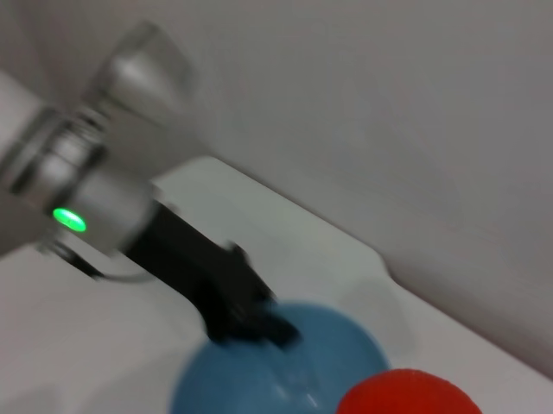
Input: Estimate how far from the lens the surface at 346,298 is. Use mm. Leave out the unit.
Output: 558
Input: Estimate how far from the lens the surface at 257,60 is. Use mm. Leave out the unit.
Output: 540
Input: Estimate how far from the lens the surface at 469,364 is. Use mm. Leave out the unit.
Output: 497
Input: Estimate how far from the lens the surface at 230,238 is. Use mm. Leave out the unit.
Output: 659
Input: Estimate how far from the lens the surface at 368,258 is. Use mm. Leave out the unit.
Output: 601
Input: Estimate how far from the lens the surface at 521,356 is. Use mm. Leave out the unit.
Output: 522
